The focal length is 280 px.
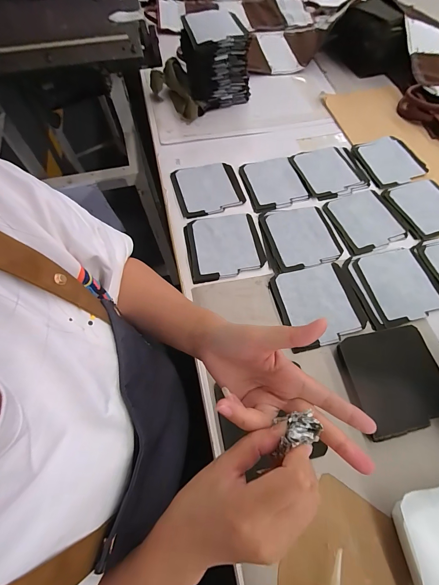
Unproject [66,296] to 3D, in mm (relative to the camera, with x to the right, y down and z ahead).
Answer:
(-128, 4, 252)

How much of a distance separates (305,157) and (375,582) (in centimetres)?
71.0

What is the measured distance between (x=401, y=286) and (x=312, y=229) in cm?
18.7

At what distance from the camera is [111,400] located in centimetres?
26.2

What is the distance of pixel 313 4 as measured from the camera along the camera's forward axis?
39.24 inches

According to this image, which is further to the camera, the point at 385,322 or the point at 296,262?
the point at 296,262

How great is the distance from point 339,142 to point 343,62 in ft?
1.173

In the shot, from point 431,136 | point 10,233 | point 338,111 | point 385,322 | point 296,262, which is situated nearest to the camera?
point 10,233

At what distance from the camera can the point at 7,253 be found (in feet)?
0.718

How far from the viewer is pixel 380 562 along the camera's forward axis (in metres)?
0.304

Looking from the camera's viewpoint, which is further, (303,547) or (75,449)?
(303,547)

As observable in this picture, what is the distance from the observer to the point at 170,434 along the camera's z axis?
0.350 metres

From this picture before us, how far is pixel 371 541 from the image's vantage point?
314 millimetres

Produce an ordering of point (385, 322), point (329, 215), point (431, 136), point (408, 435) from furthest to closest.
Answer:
point (431, 136) → point (329, 215) → point (385, 322) → point (408, 435)

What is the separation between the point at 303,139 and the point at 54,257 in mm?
621

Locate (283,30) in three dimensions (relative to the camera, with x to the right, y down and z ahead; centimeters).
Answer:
(21.2, -83.7, 90.9)

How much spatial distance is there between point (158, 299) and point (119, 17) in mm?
748

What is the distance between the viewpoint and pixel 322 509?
0.332 metres

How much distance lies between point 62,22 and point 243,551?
3.324ft

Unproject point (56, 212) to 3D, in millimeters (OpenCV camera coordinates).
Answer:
(-147, -73, 273)

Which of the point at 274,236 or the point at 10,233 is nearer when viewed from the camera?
the point at 10,233

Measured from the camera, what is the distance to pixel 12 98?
2.380ft

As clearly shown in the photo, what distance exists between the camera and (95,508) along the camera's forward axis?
22.7cm
